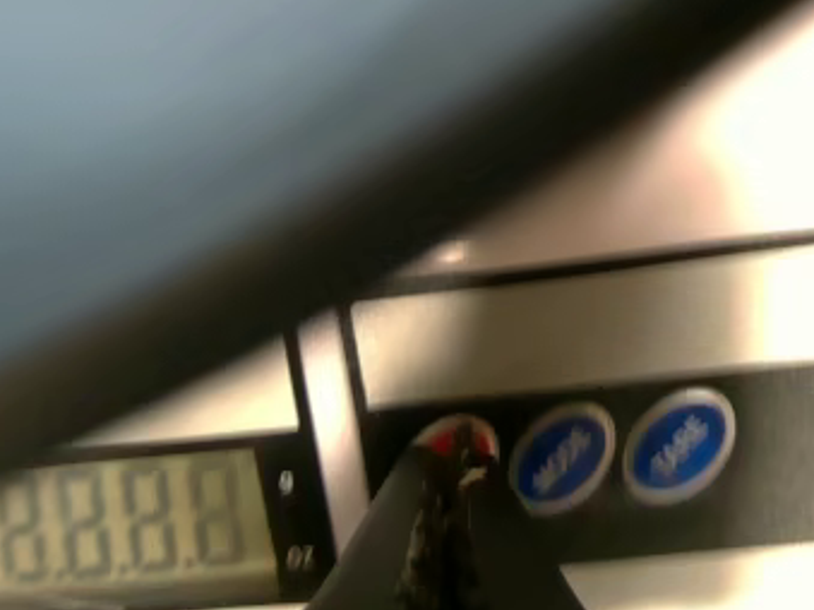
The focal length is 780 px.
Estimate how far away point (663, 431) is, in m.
0.094
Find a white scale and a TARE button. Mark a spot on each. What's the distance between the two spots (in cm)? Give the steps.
White scale: pixel (726, 260), depth ~ 9.1 cm
TARE button: pixel (683, 431), depth ~ 9.3 cm
Difference in the image plane ~ 2.1 cm
Depth difference = 9.3 - 9.1 = 0.2 cm
Total distance = sqrt(difference in the image plane**2 + depth difference**2) = sqrt(2.1**2 + 0.2**2) = 2.1 cm
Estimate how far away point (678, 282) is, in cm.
9.2
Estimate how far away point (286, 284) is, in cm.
10.1
